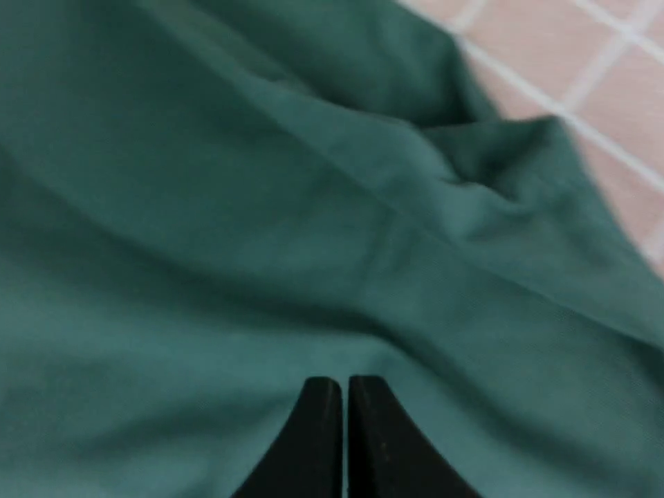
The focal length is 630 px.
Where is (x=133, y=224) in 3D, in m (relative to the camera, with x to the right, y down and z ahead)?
(-0.070, -0.009, 0.219)

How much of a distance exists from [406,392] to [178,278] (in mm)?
86

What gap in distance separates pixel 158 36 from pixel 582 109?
15.4 cm

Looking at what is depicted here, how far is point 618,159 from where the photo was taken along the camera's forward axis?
0.21 metres

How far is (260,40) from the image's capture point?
232mm

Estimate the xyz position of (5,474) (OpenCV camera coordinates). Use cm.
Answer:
(-10.8, 7.5, 20.6)

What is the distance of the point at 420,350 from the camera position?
202mm

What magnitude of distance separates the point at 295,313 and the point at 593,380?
0.313 feet

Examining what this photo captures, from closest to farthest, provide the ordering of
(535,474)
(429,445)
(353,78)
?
(429,445), (535,474), (353,78)

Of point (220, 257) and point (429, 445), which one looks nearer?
point (429, 445)

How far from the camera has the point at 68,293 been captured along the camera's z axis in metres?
0.21

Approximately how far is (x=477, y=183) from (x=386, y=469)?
0.462 feet

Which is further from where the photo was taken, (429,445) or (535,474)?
(535,474)

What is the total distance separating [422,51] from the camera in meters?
0.22

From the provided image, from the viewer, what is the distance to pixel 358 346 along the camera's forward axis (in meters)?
0.20

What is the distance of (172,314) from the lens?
21.1cm

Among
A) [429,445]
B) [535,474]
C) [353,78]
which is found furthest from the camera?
[353,78]

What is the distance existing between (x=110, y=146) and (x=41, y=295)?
0.192 ft

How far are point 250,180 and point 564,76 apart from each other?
0.11 metres

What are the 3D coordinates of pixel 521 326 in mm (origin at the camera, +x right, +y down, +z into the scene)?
(60, 24, 200)

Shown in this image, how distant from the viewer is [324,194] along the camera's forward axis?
21.7 cm

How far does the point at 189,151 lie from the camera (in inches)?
8.95

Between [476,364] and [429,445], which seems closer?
[429,445]
